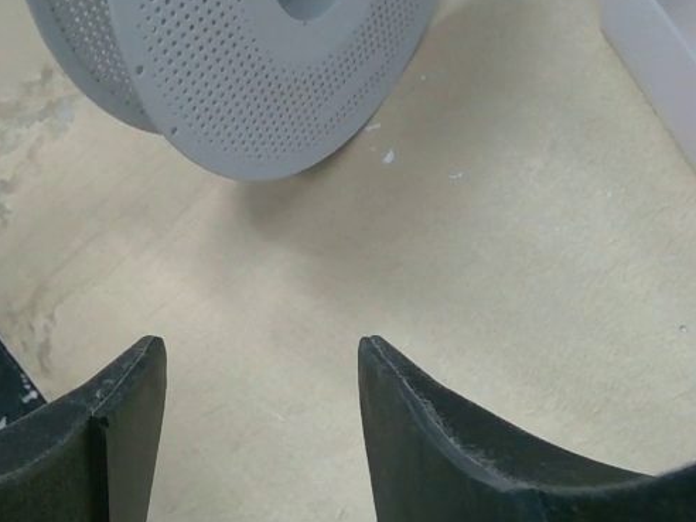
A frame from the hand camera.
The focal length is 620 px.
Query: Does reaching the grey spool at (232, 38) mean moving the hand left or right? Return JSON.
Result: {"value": "left"}
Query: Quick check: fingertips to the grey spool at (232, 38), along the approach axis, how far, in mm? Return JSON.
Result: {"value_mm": 135}
